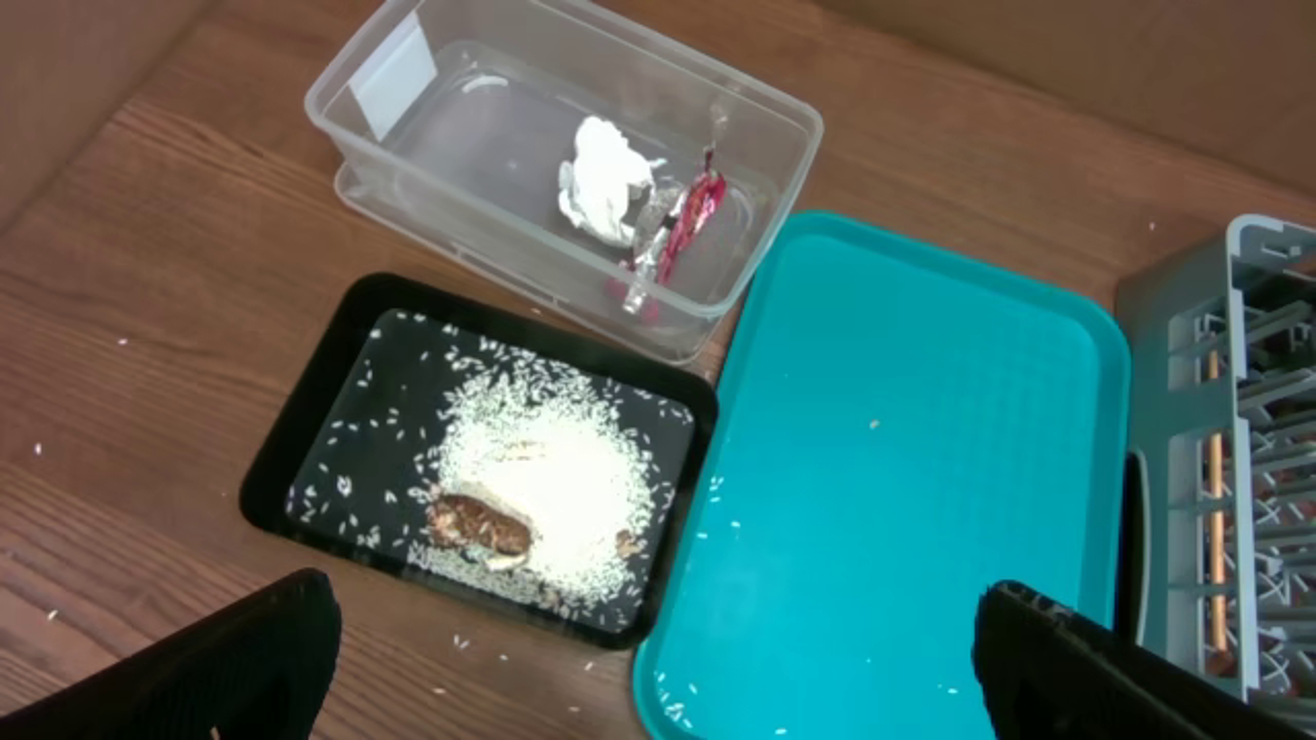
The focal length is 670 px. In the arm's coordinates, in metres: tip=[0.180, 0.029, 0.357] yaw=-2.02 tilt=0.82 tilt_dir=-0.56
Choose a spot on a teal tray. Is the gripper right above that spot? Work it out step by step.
Teal tray: pixel (916, 465)
Where the gripper would land: (592, 615)
Error right in the image ≈ 0.231 m
Error up in the image ≈ 0.105 m
Image right, in the arm's axes = (cos(yaw), sin(yaw)) = (cos(-2.02), sin(-2.02)) = (-0.434, -0.901)
Image up, in the arm's axes = (-sin(yaw), cos(yaw)) = (0.901, -0.434)
Move = error right * image right + error up * image up = 0.231 * (-0.434, -0.901) + 0.105 * (0.901, -0.434) = (-0.006, -0.254) m
Target = tip + move = (0.180, 0.029) + (-0.006, -0.254) = (0.174, -0.225) m
Length of the move = sqrt((-0.006)^2 + (-0.254)^2) = 0.254 m
Lined up (within 0.02 m)? 0.254 >= 0.02, so no
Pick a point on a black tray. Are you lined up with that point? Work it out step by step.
Black tray: pixel (367, 455)
Where the gripper would land: (592, 615)
Error right in the image ≈ -0.156 m
Error up in the image ≈ 0.100 m
Image right, in the arm's axes = (cos(yaw), sin(yaw)) = (cos(-2.02), sin(-2.02)) = (-0.434, -0.901)
Image up, in the arm's axes = (-sin(yaw), cos(yaw)) = (0.901, -0.434)
Move = error right * image right + error up * image up = -0.156 * (-0.434, -0.901) + 0.100 * (0.901, -0.434) = (0.158, 0.097) m
Target = tip + move = (0.180, 0.029) + (0.158, 0.097) = (0.338, 0.126) m
Length of the move = sqrt(0.158^2 + 0.097^2) = 0.185 m
Lined up (within 0.02 m)? 0.185 >= 0.02, so no
